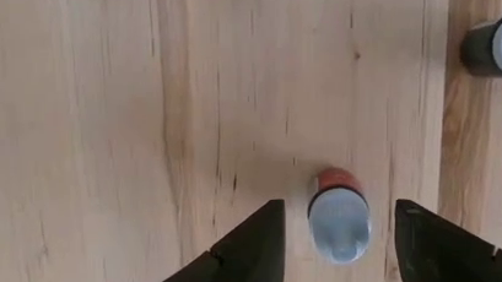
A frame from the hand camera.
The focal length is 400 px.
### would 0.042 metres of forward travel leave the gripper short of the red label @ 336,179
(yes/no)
no

